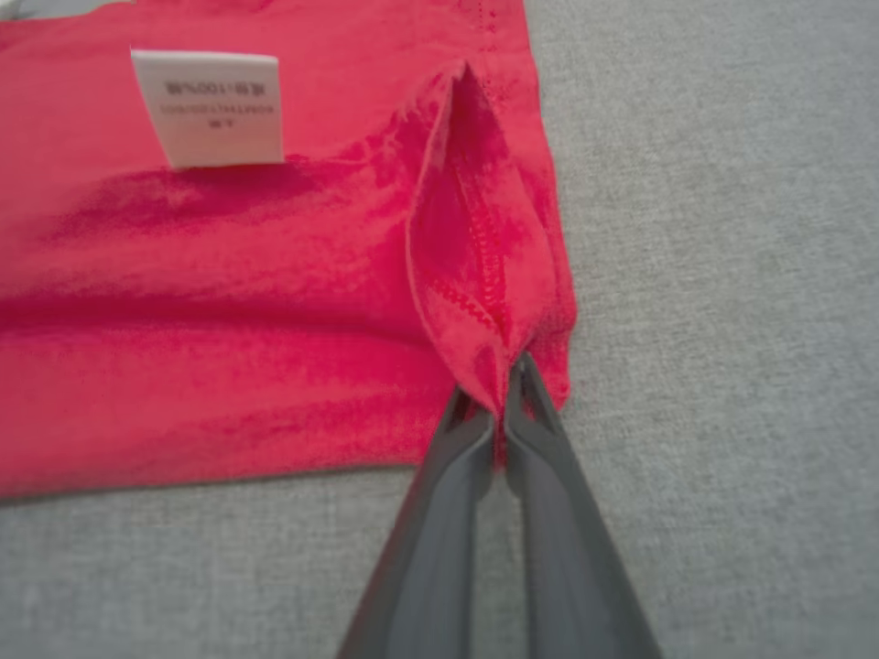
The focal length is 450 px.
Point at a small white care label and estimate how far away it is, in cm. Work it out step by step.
Location: (208, 90)
Endpoints: (148, 109), (281, 103)
Size in the image = sqrt((281 - 148)^2 + (109 - 103)^2) = 133 px
Physical size ≈ 3.5 cm
Distance = focal length * physical size / size in the image = 450 * 3.5 / 133 = 11.8 cm
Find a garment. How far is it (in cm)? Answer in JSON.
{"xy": [195, 323], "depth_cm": 11.8}
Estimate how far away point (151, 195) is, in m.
0.131
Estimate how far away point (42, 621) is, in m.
0.094
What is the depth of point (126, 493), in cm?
10.3
